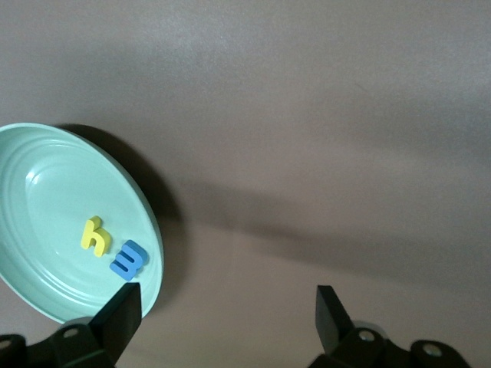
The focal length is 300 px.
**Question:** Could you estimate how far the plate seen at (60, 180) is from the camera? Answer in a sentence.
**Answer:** The image puts the plate seen at (60, 180) at a depth of 26.4 cm.

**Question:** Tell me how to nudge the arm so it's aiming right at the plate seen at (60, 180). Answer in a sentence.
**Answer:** In the wrist camera view, aligning the jaws with the plate seen at (60, 180) takes a move of 15.7 cm to the left and 5.9 cm up.

